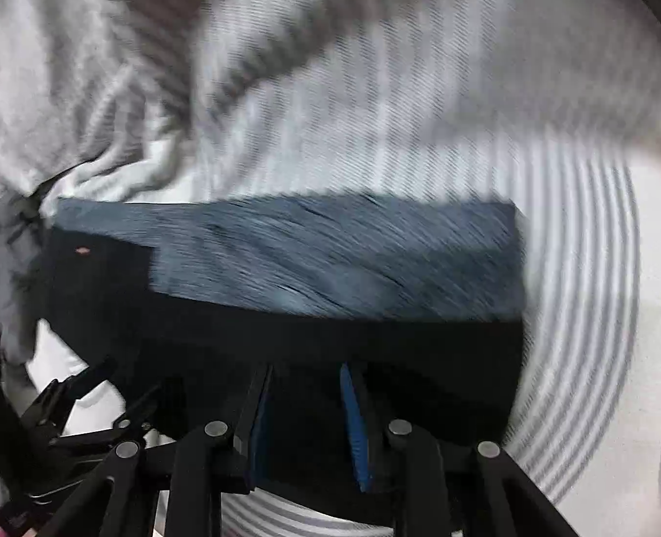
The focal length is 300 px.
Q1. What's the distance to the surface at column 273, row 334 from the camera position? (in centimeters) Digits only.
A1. 19.2

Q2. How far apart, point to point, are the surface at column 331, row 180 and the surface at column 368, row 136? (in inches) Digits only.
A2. 1.6

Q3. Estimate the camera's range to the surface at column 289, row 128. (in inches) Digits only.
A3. 8.1

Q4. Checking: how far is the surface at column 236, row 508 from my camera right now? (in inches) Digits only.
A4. 7.2

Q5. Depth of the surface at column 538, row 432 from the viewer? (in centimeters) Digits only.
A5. 13.2

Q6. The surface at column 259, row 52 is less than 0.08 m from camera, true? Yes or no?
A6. No.

